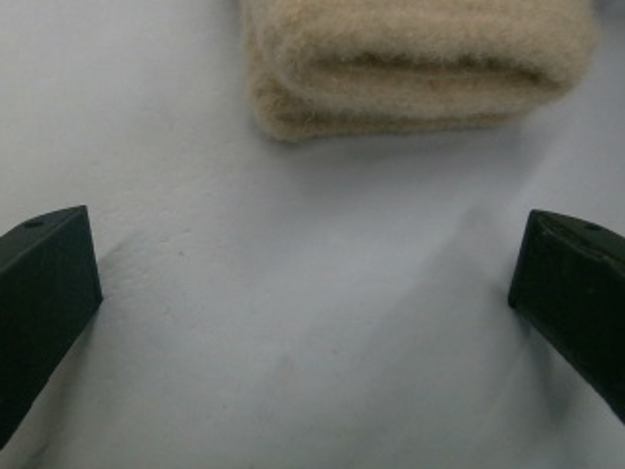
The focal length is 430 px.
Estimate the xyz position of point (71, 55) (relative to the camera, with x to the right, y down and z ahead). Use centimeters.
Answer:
(-7.1, -5.3, 11.8)

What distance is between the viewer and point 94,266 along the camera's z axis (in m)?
0.085

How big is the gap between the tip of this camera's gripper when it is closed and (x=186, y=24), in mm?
79

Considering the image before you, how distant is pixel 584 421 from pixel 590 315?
3.7 cm

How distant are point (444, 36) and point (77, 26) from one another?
11.0 centimetres

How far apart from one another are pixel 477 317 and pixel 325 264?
0.119 feet

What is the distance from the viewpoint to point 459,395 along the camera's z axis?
0.091 m

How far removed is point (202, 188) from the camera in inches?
4.12

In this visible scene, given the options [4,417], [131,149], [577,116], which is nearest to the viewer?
[4,417]

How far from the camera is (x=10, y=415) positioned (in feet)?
0.190

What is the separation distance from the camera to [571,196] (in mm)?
116

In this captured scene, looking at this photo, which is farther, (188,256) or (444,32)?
(188,256)

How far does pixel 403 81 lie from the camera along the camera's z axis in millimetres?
81

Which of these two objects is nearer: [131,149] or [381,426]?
[381,426]

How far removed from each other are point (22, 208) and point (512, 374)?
0.119 metres

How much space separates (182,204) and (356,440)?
66 mm

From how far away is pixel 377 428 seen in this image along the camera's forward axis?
0.284ft

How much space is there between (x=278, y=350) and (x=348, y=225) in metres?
0.035

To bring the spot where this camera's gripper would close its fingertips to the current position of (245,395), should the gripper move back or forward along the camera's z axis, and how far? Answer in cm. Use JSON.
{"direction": "back", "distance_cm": 2.6}

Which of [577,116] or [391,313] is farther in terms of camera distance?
[577,116]

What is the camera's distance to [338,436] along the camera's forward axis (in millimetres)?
85

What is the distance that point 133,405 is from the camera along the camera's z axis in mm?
83

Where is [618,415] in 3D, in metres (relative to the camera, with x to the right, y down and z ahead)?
(0.044, 0.026, 0.066)

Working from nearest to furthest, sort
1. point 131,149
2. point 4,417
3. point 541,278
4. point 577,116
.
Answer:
point 4,417, point 541,278, point 131,149, point 577,116

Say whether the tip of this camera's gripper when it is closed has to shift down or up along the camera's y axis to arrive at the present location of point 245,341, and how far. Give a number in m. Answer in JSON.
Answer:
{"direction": "down", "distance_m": 0.021}

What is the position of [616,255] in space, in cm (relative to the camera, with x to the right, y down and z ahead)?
(4.5, 0.3, 6.6)

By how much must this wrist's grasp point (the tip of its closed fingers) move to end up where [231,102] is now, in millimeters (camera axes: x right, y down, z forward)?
(-23, -39, 5)
